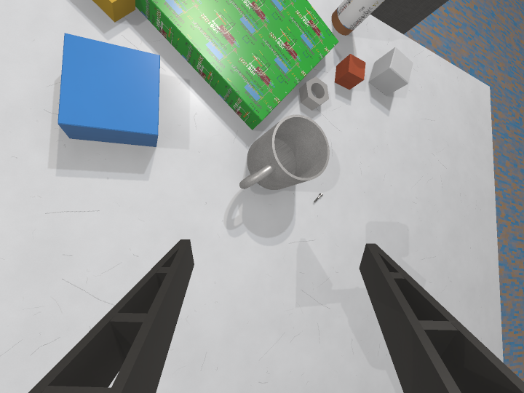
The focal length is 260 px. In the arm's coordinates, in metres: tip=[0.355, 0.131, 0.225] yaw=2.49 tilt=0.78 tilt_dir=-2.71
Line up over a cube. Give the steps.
Cube: at (350, 72)
Spot straight below the gripper: (200, 240)
Gap right in the picture ≈ 0.212 m
Gap up in the picture ≈ 0.261 m
Picture right, in the arm's axes = (cos(yaw), sin(yaw)) = (cos(2.49), sin(2.49)) = (-0.795, 0.606)
Picture up, in the arm's axes = (-sin(yaw), cos(yaw)) = (-0.606, -0.795)
Move = gap right * picture right + gap up * picture up = 0.212 * (-0.795, 0.606) + 0.261 * (-0.606, -0.795) = (-0.327, -0.079) m
Goal = tip + move = (0.355, 0.131) + (-0.327, -0.079) = (0.028, 0.052) m
Length of the move = sqrt((-0.327)^2 + (-0.079)^2) = 0.336 m
Lined up before moving (within 0.02 m)? 0.336 >= 0.02, so no
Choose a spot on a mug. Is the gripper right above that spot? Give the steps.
Mug: at (292, 151)
Spot straight below the gripper: (200, 240)
Gap right in the picture ≈ 0.124 m
Gap up in the picture ≈ 0.129 m
Picture right, in the arm's axes = (cos(yaw), sin(yaw)) = (cos(2.49), sin(2.49)) = (-0.795, 0.606)
Picture up, in the arm's axes = (-sin(yaw), cos(yaw)) = (-0.606, -0.795)
Move = gap right * picture right + gap up * picture up = 0.124 * (-0.795, 0.606) + 0.129 * (-0.606, -0.795) = (-0.177, -0.027) m
Goal = tip + move = (0.355, 0.131) + (-0.177, -0.027) = (0.178, 0.104) m
Length of the move = sqrt((-0.177)^2 + (-0.027)^2) = 0.179 m
Lined up (within 0.02 m)? 0.179 >= 0.02, so no
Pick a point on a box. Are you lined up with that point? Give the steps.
Box: at (108, 92)
Spot straight below the gripper: (200, 240)
Gap right in the picture ≈ -0.104 m
Gap up in the picture ≈ 0.142 m
Picture right, in the arm's axes = (cos(yaw), sin(yaw)) = (cos(2.49), sin(2.49)) = (-0.795, 0.606)
Picture up, in the arm's axes = (-sin(yaw), cos(yaw)) = (-0.606, -0.795)
Move = gap right * picture right + gap up * picture up = -0.104 * (-0.795, 0.606) + 0.142 * (-0.606, -0.795) = (-0.003, -0.176) m
Goal = tip + move = (0.355, 0.131) + (-0.003, -0.176) = (0.352, -0.045) m
Length of the move = sqrt((-0.003)^2 + (-0.176)^2) = 0.176 m
Lined up (within 0.02 m)? 0.176 >= 0.02, so no
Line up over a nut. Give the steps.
Nut: at (317, 90)
Spot straight below the gripper: (200, 240)
Gap right in the picture ≈ 0.168 m
Gap up in the picture ≈ 0.232 m
Picture right, in the arm's axes = (cos(yaw), sin(yaw)) = (cos(2.49), sin(2.49)) = (-0.795, 0.606)
Picture up, in the arm's axes = (-sin(yaw), cos(yaw)) = (-0.606, -0.795)
Move = gap right * picture right + gap up * picture up = 0.168 * (-0.795, 0.606) + 0.232 * (-0.606, -0.795) = (-0.274, -0.083) m
Goal = tip + move = (0.355, 0.131) + (-0.274, -0.083) = (0.081, 0.048) m
Length of the move = sqrt((-0.274)^2 + (-0.083)^2) = 0.286 m
Lined up before moving (within 0.02 m)? 0.286 >= 0.02, so no
